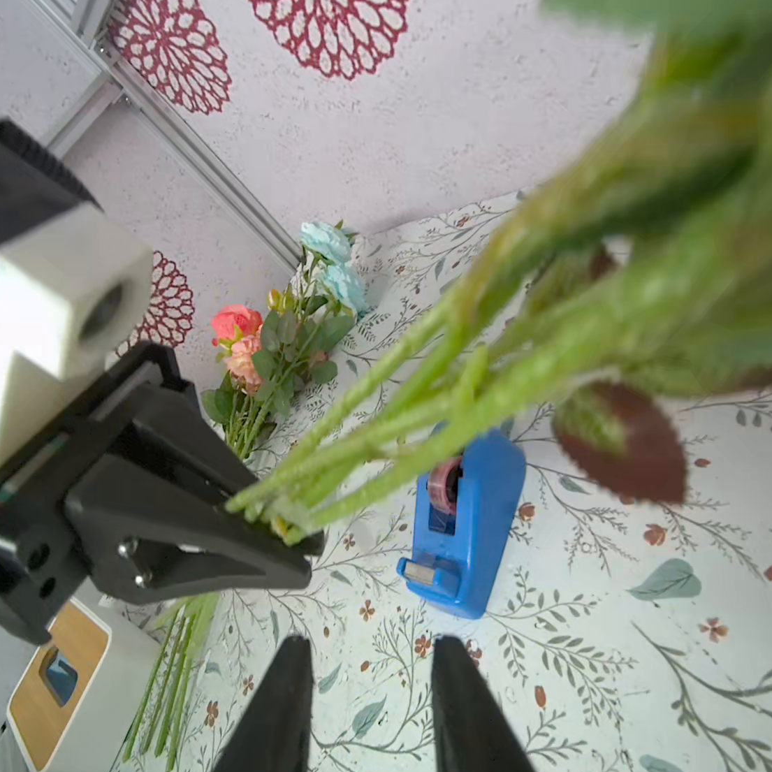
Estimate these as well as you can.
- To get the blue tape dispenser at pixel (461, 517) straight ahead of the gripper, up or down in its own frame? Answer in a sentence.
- It's down.
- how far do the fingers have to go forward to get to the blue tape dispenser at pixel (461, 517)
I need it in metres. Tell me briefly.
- Approx. 0.175 m.
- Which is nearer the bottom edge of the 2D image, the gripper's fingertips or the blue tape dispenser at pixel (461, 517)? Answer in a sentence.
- The gripper's fingertips are nearer the bottom of the 2D image than the blue tape dispenser at pixel (461, 517).
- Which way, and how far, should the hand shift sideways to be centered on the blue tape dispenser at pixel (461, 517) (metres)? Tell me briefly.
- Best guess: 0.055 m to the right.
